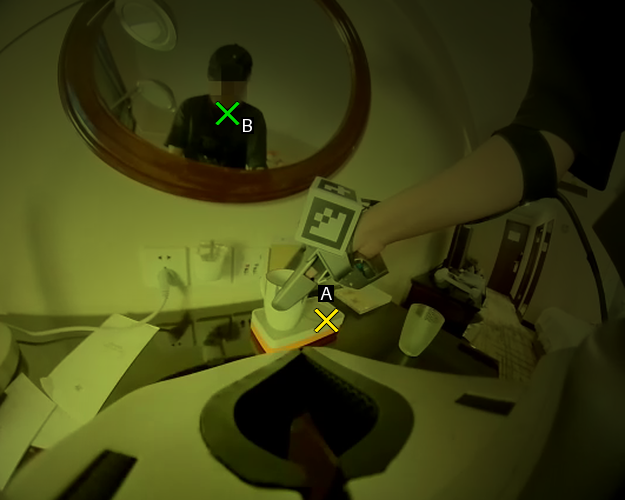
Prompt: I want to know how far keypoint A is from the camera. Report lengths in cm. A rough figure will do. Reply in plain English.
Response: Approximately 35 centimeters.

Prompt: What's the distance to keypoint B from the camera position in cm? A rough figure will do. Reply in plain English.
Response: About 29 centimeters from the camera.

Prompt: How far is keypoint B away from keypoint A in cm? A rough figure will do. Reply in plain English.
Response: 48 centimeters

